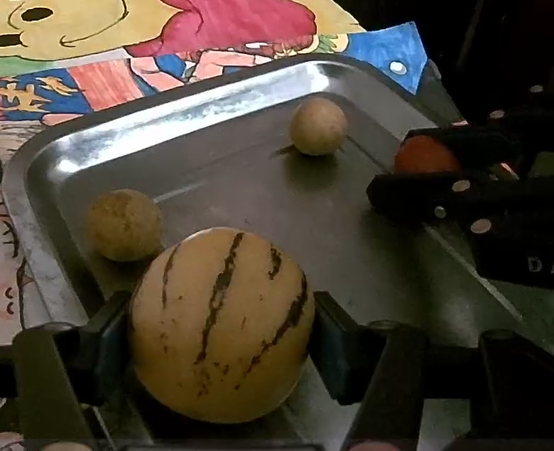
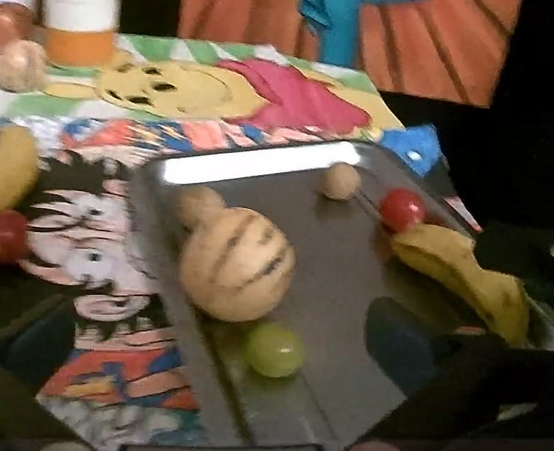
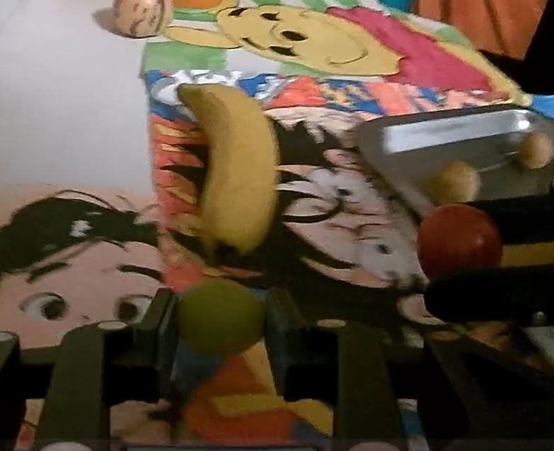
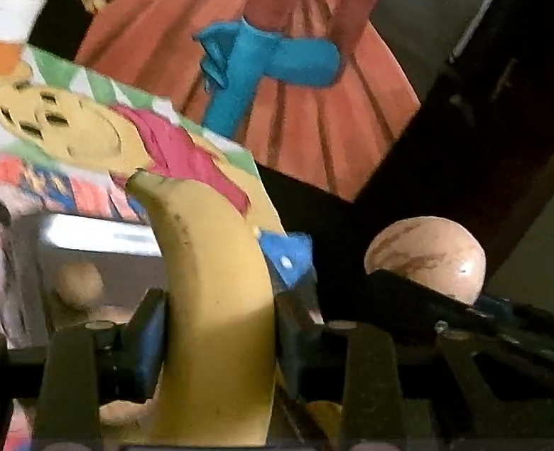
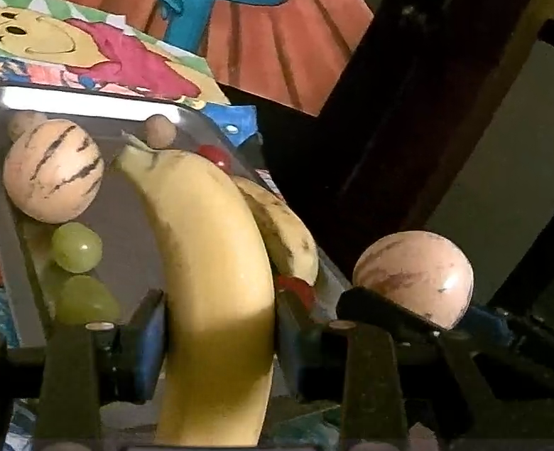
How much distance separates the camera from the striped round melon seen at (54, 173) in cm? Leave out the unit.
24.2
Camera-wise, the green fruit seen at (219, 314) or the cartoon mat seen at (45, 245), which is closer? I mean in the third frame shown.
green fruit
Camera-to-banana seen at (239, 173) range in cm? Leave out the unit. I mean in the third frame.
22.5
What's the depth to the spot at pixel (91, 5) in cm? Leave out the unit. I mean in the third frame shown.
42.6
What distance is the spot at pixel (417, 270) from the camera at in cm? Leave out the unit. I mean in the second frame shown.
31.8
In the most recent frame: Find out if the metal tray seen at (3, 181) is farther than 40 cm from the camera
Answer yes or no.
no
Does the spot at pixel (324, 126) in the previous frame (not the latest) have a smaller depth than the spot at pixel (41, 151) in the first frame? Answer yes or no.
no
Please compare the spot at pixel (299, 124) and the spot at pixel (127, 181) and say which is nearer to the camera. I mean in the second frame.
spot at pixel (127, 181)
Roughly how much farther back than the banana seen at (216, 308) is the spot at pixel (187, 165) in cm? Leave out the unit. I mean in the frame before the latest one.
41.9
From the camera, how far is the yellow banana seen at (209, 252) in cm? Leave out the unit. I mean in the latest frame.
13.3
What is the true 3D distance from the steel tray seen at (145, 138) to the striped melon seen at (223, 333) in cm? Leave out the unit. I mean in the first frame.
14.5
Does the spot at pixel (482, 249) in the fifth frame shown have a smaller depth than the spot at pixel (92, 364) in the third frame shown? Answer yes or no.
no
